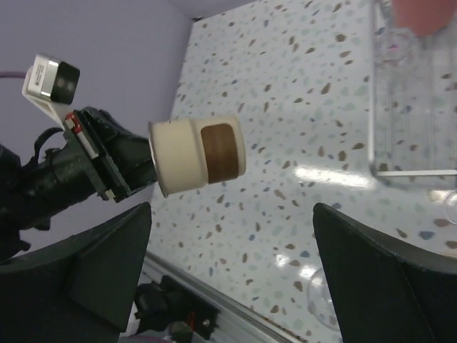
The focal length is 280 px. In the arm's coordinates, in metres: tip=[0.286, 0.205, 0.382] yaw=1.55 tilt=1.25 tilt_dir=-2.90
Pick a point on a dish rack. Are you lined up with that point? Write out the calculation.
Dish rack: at (413, 113)
Where the gripper would land if lowered vertically: (380, 241)
Error right in the picture ≈ 0.074 m
Error up in the picture ≈ 0.191 m
Picture right, in the arm's axes = (cos(yaw), sin(yaw)) = (cos(1.55), sin(1.55)) = (0.021, 1.000)
Picture up, in the arm's axes = (-sin(yaw), cos(yaw)) = (-1.000, 0.021)
Move = error right × picture right + error up × picture up = 0.074 × (0.021, 1.000) + 0.191 × (-1.000, 0.021) = (-0.189, 0.078) m
Target = tip + move = (0.286, 0.205) + (-0.189, 0.078) = (0.097, 0.283) m
Length of the move = √((-0.189)² + 0.078²) = 0.204 m
Lined up (within 0.02 m)? 0.204 ≥ 0.02, so no
